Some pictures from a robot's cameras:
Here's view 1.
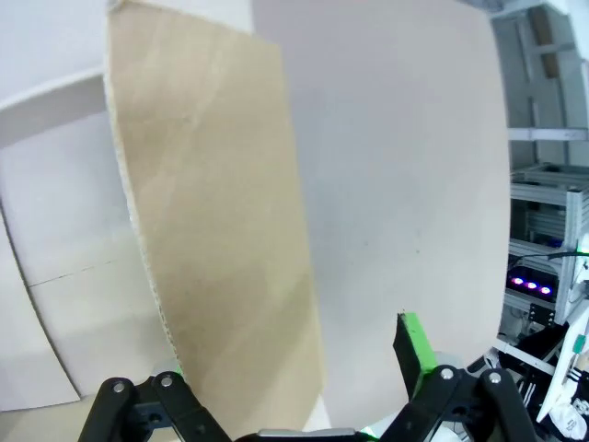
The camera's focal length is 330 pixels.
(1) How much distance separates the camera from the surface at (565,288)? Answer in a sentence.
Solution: The surface at (565,288) appears at a camera distance of 1.030 m.
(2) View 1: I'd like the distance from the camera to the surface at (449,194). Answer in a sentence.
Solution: Relative to the camera, the surface at (449,194) sits at a depth of 0.394 m.
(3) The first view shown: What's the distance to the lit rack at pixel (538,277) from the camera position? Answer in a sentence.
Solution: The camera is separated from the lit rack at pixel (538,277) by 1.547 m.
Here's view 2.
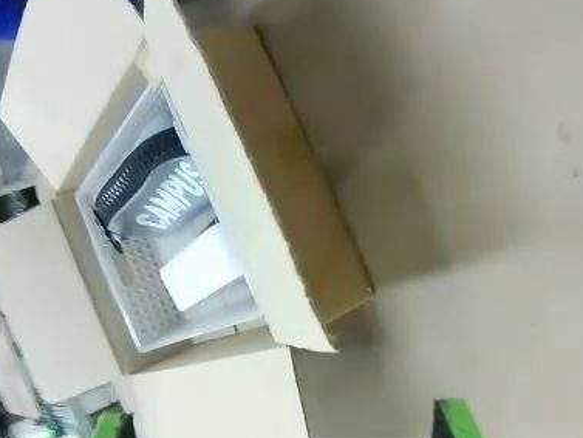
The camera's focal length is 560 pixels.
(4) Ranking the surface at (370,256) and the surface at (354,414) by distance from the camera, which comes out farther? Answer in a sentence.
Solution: Depth comparison of the surface at (370,256) and the surface at (354,414): the farther is the surface at (354,414).
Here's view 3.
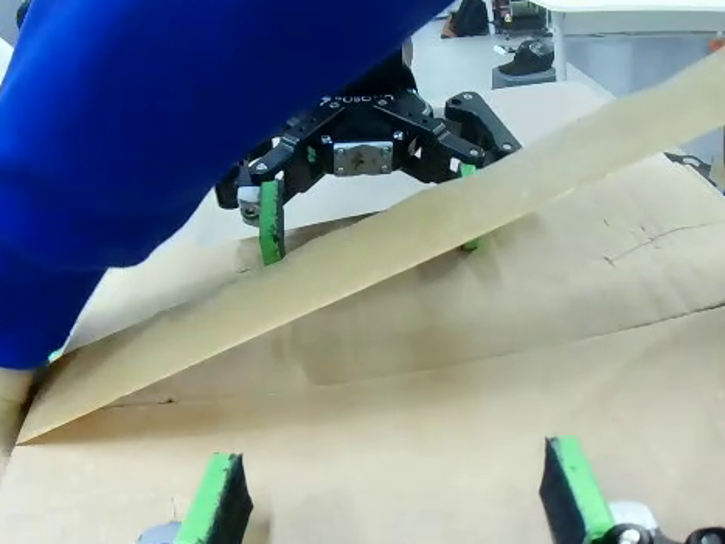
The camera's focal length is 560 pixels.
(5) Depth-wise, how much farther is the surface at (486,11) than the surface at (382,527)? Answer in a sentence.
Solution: Relative to the surface at (382,527), the surface at (486,11) is further back by 4.028 m.
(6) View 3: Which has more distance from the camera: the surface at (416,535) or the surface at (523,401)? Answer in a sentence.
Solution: Of the surface at (523,401) and the surface at (416,535), the more remote from the camera is the surface at (523,401).
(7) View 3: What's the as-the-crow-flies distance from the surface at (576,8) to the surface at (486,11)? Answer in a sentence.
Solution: From the surface at (576,8) to the surface at (486,11) it is 3.349 m.
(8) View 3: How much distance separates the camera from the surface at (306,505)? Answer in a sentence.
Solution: The distance from the camera to the surface at (306,505) is 0.147 m.
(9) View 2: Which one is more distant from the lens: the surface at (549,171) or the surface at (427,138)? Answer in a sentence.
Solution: Of the surface at (549,171) and the surface at (427,138), the one farther from the camera is the surface at (427,138).
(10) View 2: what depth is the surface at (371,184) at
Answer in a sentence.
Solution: The range from the camera to the surface at (371,184) is 0.412 m.
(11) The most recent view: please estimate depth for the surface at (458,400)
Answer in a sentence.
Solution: The image puts the surface at (458,400) at a depth of 0.188 m.
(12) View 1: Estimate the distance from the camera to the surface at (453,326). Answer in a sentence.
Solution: From the lens, the surface at (453,326) is about 0.454 m away.
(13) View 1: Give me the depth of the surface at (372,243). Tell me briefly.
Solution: The surface at (372,243) sits 0.358 m from the camera.
